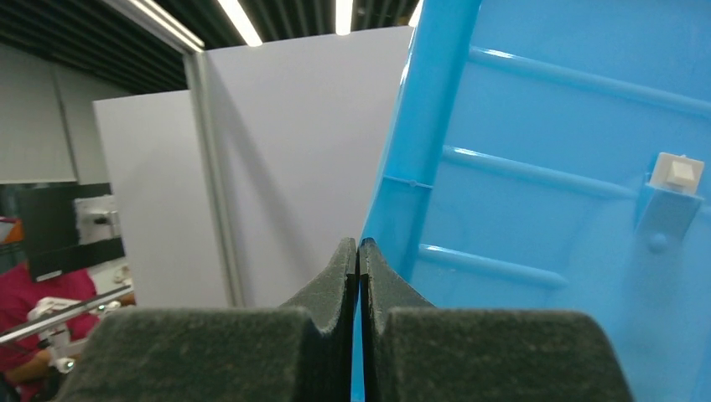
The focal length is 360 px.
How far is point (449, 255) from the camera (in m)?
0.176
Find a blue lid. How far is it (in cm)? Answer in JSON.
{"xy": [556, 87], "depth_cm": 18.0}
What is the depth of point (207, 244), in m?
0.807
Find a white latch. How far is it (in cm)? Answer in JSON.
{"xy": [677, 172], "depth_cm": 17.7}
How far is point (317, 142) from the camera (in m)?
0.645
